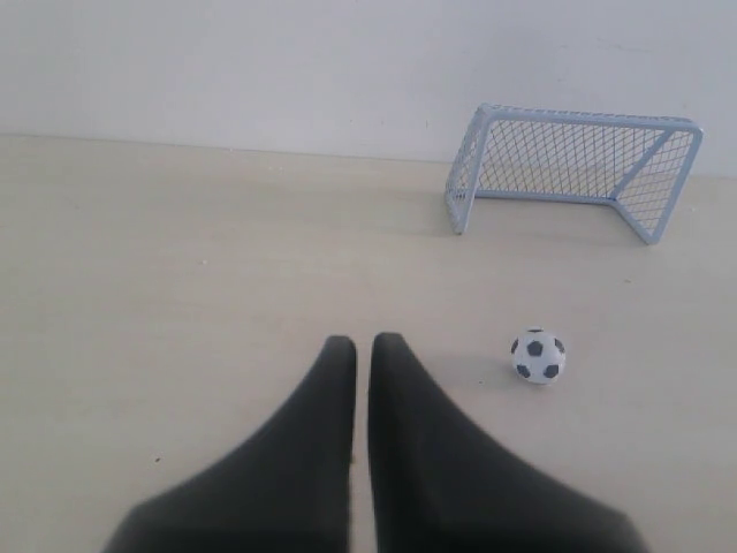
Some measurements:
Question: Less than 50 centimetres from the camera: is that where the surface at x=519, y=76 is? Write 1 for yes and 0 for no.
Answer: 0

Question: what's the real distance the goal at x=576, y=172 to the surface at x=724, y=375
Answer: 30.2 centimetres

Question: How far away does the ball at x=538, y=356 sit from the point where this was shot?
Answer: 36.9 centimetres

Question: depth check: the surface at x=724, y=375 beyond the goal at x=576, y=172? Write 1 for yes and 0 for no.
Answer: 0

